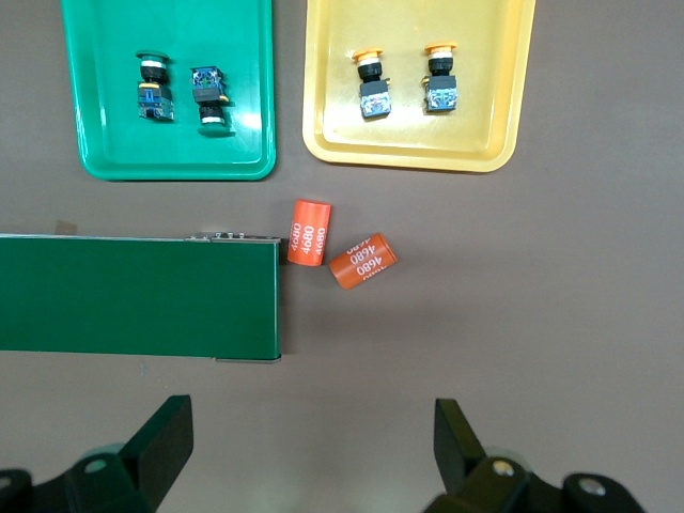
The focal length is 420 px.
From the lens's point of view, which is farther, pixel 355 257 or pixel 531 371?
pixel 531 371

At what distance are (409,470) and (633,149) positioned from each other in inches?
21.70

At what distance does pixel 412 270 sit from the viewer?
57.1cm

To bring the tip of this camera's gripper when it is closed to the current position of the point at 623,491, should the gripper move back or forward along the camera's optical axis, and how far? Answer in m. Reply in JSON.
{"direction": "back", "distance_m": 0.069}

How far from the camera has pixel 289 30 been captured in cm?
51.4

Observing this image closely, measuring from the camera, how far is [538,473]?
626 millimetres

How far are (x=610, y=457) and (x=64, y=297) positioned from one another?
800 mm

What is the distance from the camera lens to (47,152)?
1.800ft

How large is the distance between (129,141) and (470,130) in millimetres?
449

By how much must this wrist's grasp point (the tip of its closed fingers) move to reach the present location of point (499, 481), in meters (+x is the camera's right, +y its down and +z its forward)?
(0.048, -0.006, -0.065)

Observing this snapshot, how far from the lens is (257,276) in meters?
0.508

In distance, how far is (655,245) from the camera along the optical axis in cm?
55.5

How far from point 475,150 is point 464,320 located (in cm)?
23.2

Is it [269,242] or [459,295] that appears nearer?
[269,242]

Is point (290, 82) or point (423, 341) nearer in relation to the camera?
point (290, 82)

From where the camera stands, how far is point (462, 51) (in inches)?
20.24

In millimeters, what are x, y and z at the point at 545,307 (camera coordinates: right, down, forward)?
(281, 69, 575)

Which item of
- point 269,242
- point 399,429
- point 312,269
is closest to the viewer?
point 269,242

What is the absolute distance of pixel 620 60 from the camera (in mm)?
511

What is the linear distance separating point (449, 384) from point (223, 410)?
0.336 metres

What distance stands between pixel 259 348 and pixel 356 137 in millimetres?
300

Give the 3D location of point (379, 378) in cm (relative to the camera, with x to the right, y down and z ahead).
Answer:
(5.1, 17.6, 60.2)

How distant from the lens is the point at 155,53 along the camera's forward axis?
49.9cm

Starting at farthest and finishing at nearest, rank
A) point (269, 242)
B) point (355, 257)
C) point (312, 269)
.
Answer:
point (312, 269), point (355, 257), point (269, 242)

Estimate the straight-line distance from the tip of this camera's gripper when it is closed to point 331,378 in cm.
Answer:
45.5

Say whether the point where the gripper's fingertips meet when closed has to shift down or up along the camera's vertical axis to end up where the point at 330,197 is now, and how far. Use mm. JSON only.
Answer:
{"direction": "up", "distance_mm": 141}

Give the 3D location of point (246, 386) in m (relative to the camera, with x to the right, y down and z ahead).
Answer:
(-0.145, 0.189, 0.608)
